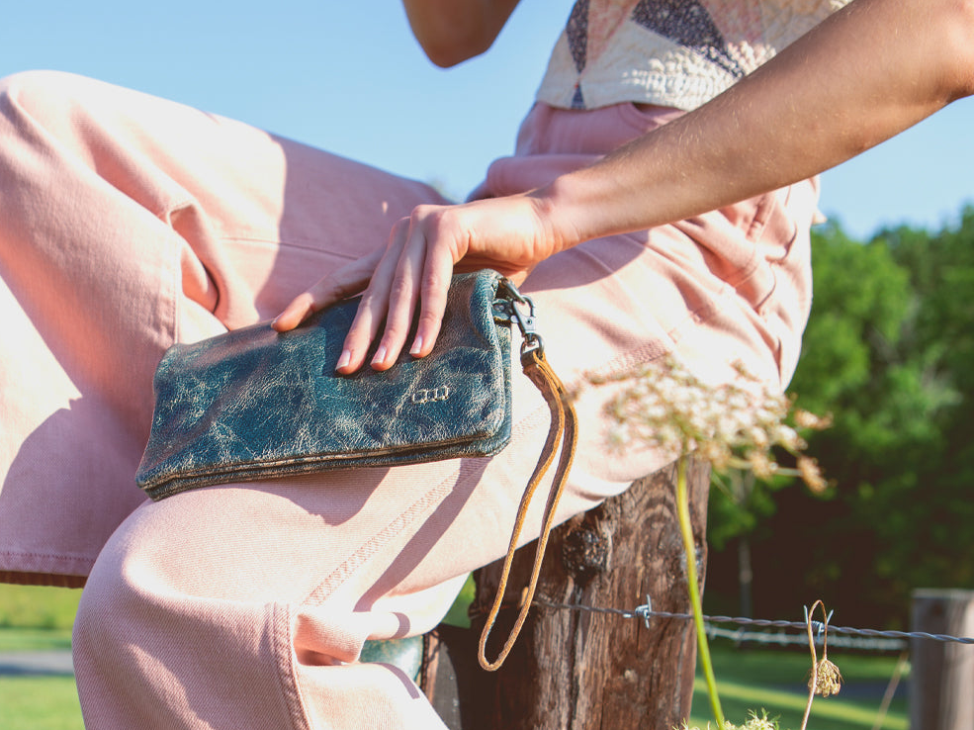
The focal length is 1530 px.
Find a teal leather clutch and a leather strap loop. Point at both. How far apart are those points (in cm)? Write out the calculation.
Teal leather clutch: at (363, 410), depth ≈ 75.9 cm
Leather strap loop: at (550, 452), depth ≈ 73.1 cm
Offset in the image plane ≈ 9.3 cm
Depth offset = 75.9 - 73.1 = 2.8 cm
Straight-line distance = √(offset in the image plane² + depth offset²) = √(9.3² + 2.8²) = 9.7 cm
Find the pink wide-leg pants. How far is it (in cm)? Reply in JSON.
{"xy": [283, 580], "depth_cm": 75.9}
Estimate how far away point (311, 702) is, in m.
0.726
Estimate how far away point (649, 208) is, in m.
0.786
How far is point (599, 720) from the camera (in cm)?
94.3
